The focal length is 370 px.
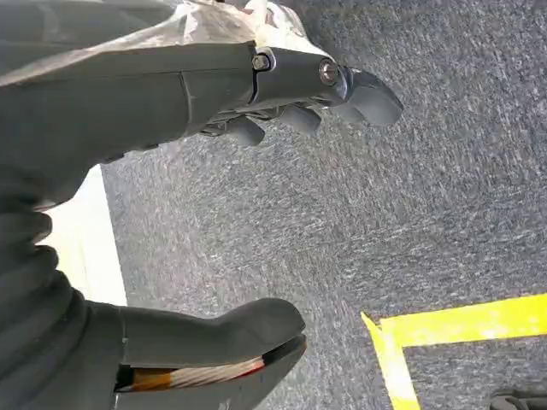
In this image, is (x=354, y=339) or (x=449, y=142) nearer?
(x=449, y=142)

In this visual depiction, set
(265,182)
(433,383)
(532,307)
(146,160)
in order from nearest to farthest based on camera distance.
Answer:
1. (532,307)
2. (433,383)
3. (265,182)
4. (146,160)

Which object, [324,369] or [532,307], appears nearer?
[532,307]

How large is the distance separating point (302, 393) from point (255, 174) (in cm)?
55.9

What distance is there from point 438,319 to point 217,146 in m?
0.719

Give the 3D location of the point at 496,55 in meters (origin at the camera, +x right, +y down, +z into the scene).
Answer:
(0.347, -0.235, 0.539)

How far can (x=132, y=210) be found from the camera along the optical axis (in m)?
1.441

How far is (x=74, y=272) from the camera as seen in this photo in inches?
58.75

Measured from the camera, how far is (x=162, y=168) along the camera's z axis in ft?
4.148

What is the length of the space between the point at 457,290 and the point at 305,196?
0.376 m

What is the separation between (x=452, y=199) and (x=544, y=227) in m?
0.142

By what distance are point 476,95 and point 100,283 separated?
148.8 cm

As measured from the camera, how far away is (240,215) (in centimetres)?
100.6

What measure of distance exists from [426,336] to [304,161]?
1.447 feet

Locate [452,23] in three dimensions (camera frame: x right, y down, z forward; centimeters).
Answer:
(29.7, -30.3, 58.1)

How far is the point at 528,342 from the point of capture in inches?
21.07

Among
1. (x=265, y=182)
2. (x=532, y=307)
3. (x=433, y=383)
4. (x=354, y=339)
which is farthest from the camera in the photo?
(x=265, y=182)

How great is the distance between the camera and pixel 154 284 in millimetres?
1367

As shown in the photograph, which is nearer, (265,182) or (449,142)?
(449,142)

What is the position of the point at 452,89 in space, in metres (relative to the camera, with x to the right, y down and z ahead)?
(0.300, -0.195, 0.588)

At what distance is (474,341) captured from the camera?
594mm

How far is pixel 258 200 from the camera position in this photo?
0.950 meters

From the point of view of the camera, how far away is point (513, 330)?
1.804ft
